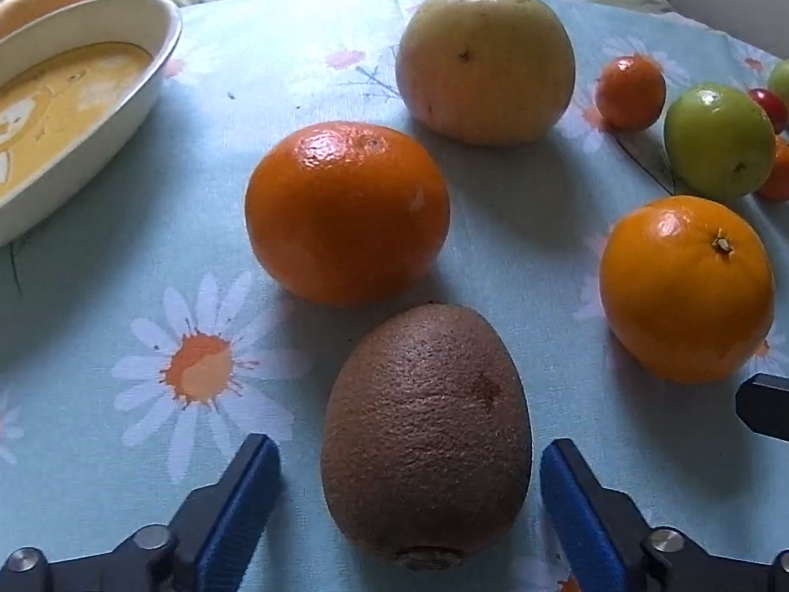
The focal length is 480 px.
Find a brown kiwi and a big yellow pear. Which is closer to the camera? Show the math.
Brown kiwi: pixel (425, 453), depth ≈ 8.9 cm
Big yellow pear: pixel (486, 63), depth ≈ 14.8 cm
Depths: 8.9 < 14.8
Closer to the camera: brown kiwi
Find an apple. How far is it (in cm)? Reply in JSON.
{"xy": [720, 140], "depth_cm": 15.8}
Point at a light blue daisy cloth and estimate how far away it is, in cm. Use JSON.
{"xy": [45, 393], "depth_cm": 12.4}
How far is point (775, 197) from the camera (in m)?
0.187
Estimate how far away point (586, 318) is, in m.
0.152
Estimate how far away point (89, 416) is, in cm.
12.3
